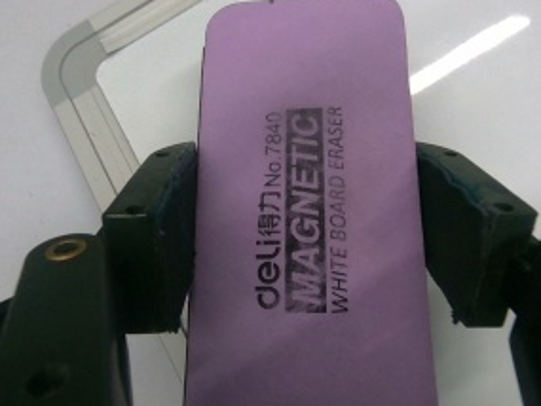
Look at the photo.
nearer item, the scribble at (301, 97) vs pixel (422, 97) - Not in frame
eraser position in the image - (310, 222)
